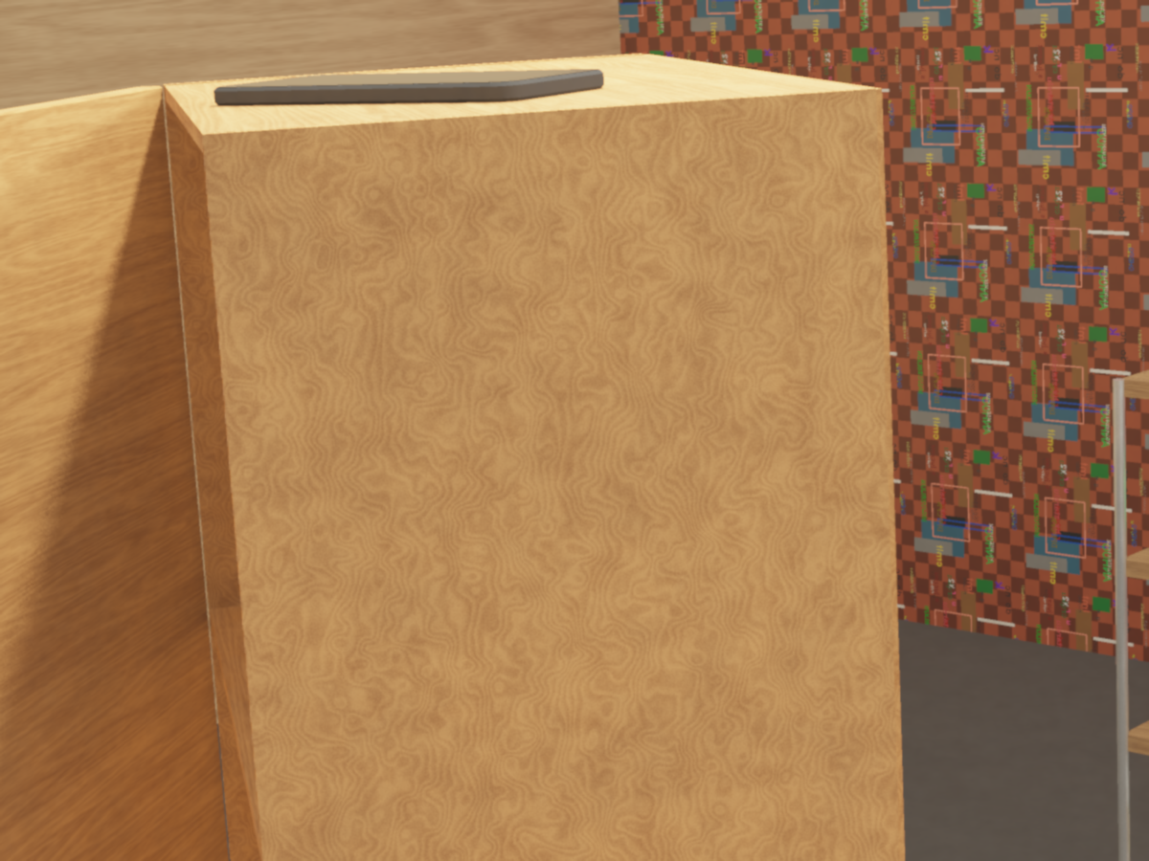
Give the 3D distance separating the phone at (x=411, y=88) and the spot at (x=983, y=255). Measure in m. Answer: 3.56
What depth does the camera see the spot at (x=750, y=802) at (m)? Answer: 0.98
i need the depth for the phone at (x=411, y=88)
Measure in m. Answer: 1.00
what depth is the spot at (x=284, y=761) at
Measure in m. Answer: 0.94
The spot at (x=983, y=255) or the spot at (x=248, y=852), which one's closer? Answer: spot at (x=248, y=852)
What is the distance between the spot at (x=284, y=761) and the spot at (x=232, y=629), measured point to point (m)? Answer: 0.35
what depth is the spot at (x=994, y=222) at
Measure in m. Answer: 4.43
